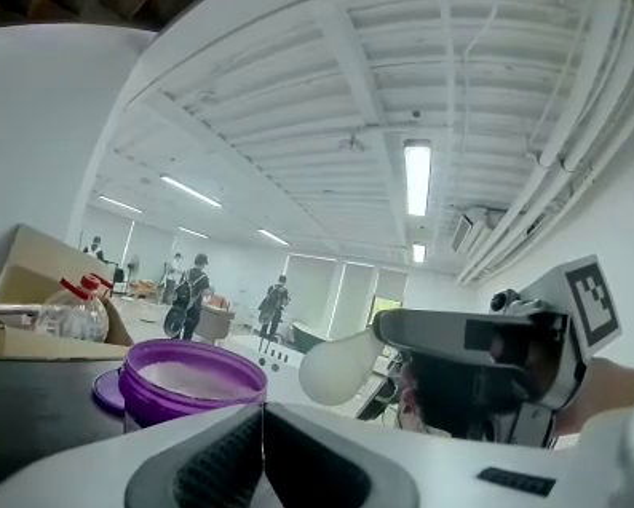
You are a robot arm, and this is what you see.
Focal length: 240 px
Question: Say which is more distant from the camera: the tub at <190, 377> or the scoop at <340, 363>. Answer in JSON.
Answer: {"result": "tub"}

Question: Say which is more distant from the camera: the surface at <393, 262> or the surface at <186, 448>. Answer in JSON.
Answer: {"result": "surface at <393, 262>"}

Question: Say which is more distant from the camera: the surface at <321, 309> or the surface at <131, 424>. Answer in JSON.
Answer: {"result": "surface at <321, 309>"}

Question: Say which is more distant from the camera: the surface at <240, 374> or the surface at <360, 313>. Answer in JSON.
Answer: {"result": "surface at <360, 313>"}

Question: Tell me the distance from the viewpoint to the surface at <451, 304>. (in cm) Answer in JSON.
Answer: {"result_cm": 439}

Question: Please give distance of the tub at <190, 377> from the scoop at <340, 363>. (in cm) Answer in JSON.
Answer: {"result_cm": 23}

